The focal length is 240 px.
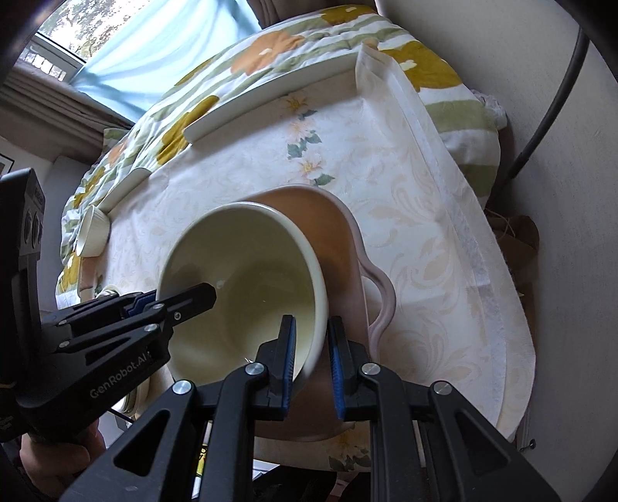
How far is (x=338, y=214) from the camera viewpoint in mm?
117

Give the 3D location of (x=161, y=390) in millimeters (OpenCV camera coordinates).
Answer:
(-181, 153, 216)

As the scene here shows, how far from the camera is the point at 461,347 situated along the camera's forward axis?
13.2 cm

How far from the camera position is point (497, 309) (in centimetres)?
10.5

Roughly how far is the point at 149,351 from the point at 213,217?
8.1cm

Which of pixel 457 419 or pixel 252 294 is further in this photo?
pixel 252 294

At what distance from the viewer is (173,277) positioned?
135 millimetres

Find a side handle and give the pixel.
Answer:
(387,304)

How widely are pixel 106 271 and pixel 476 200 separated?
533 mm

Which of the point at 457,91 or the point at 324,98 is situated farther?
the point at 457,91

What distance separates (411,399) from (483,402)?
0.12 meters

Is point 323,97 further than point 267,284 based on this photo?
Yes

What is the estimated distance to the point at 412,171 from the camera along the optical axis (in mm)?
166

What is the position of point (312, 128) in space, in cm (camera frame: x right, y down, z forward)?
(0.3, -13.9, 21.4)

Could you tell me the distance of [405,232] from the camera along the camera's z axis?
164 millimetres

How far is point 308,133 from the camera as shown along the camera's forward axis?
0.21 metres

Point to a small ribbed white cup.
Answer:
[92,232]

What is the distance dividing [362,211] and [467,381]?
0.15 meters

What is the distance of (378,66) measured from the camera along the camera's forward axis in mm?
148

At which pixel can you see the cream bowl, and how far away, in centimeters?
(239,285), 16.0 centimeters

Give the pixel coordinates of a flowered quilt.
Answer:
[270, 50]
